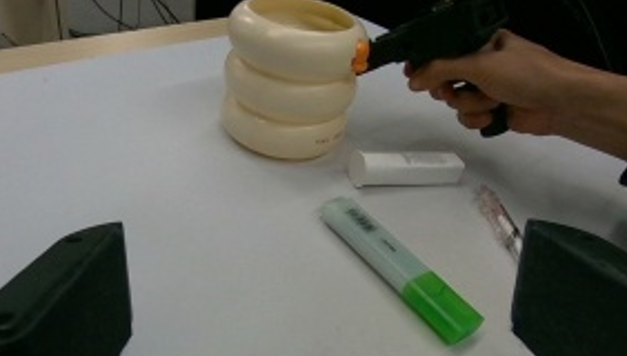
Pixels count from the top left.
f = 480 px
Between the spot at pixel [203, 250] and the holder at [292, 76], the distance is 5 in.
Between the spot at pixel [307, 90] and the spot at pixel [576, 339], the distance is 11 in.
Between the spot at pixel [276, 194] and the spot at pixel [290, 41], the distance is 4 in.
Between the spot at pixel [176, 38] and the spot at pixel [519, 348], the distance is 20 in.
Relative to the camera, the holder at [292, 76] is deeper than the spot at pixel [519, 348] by 3 in.
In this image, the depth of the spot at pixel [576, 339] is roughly 3 in.
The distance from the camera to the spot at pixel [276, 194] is 13 in.
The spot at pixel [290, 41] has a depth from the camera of 13 in.
